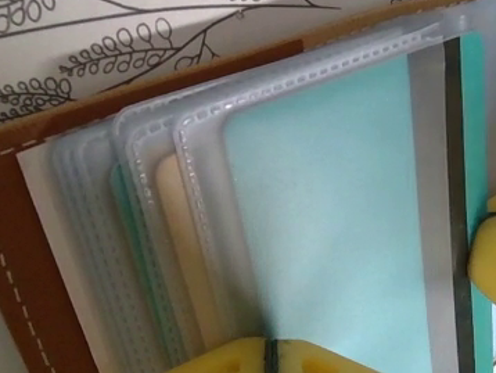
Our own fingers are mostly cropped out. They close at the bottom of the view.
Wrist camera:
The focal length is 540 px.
(1) how far up or down should you move the gripper, in its own frame, to line up on the card holder located at (7, 237)? [cm]
Solution: up by 3.0 centimetres
(2) left/right distance from the fingertips to the card holder located at (7, 237)
[cm]
Solution: left by 3.7 centimetres
